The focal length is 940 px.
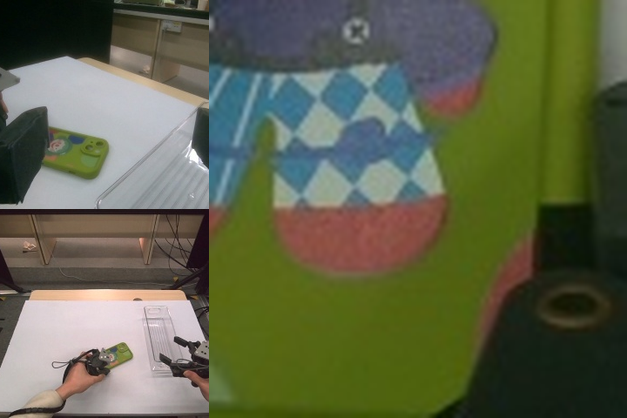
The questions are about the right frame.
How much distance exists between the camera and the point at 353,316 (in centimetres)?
10.2

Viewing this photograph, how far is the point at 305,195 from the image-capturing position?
0.341 feet

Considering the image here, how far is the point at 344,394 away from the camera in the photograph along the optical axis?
101 mm

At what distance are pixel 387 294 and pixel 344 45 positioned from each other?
28mm

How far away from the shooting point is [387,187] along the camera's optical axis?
0.102 m

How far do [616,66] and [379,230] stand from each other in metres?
0.039

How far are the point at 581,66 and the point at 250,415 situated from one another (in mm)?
50

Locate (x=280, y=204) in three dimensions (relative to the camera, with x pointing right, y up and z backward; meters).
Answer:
(-0.014, 0.001, -0.104)

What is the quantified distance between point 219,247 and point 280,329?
0.036ft

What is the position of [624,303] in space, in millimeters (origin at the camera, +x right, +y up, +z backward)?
(14, -6, -64)

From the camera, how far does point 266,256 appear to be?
10.4 cm

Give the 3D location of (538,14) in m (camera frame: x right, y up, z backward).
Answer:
(0.013, 0.021, -0.102)

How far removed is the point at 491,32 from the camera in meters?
0.102

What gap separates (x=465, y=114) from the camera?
10.2cm

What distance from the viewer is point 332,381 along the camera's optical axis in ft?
0.333

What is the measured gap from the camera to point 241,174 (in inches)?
4.15
